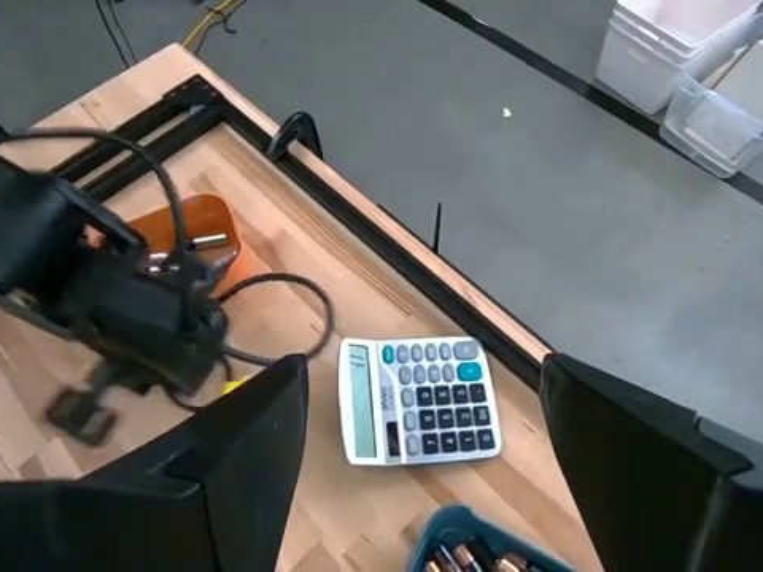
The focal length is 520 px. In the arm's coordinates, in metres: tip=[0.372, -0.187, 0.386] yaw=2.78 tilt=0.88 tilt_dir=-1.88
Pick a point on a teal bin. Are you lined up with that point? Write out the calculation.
Teal bin: at (453, 525)
Where the gripper would land if it went straight down: (425, 524)
Error right in the picture ≈ 0.025 m
Error up in the picture ≈ 0.003 m
Picture right, in the arm's axes = (cos(yaw), sin(yaw)) = (cos(2.78), sin(2.78)) = (-0.935, 0.354)
Picture up, in the arm's axes = (-sin(yaw), cos(yaw)) = (-0.354, -0.935)
Move = error right * picture right + error up * picture up = 0.025 * (-0.935, 0.354) + 0.003 * (-0.354, -0.935) = (-0.024, 0.006) m
New position = tip + move = (0.372, -0.187) + (-0.024, 0.006) = (0.348, -0.181) m
Length of the move = sqrt((-0.024)^2 + 0.006^2) = 0.025 m
Lined up (within 0.02 m)? 0.025 >= 0.02, so no
